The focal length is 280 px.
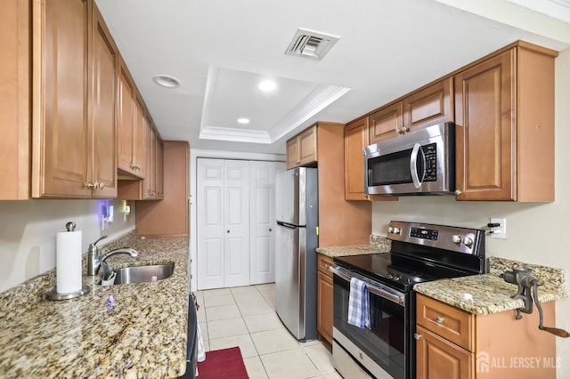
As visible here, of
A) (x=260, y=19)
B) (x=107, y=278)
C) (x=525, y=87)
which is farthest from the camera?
(x=107, y=278)

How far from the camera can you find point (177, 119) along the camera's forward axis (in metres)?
2.54

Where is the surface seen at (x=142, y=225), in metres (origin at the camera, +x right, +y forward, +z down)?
(-1.78, 3.46, 0.45)

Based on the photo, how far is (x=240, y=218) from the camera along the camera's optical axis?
4402 mm

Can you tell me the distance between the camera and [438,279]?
1.63 meters

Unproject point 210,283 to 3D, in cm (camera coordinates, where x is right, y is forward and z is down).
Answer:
(-113, 421, 143)

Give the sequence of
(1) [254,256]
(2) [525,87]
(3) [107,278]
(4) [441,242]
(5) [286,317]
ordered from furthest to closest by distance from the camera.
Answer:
(1) [254,256] → (5) [286,317] → (4) [441,242] → (3) [107,278] → (2) [525,87]

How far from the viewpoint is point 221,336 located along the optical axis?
2.78m

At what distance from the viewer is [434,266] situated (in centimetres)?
198

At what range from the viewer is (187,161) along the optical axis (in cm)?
364

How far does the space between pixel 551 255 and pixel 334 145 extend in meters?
1.77

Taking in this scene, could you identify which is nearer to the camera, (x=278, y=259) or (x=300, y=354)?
(x=300, y=354)

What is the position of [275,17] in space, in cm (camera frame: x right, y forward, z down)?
(-4, 114, -71)

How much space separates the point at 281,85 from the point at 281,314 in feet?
7.84

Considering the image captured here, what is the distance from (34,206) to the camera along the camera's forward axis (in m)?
1.24

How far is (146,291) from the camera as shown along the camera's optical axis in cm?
137

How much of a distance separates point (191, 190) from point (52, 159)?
11.1ft

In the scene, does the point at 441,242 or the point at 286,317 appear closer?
the point at 441,242

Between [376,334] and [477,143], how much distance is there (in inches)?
51.8

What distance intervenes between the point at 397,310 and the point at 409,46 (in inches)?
56.7

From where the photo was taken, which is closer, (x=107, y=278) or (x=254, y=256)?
(x=107, y=278)

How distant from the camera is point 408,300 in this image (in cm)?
155

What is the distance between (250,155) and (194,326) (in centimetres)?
321
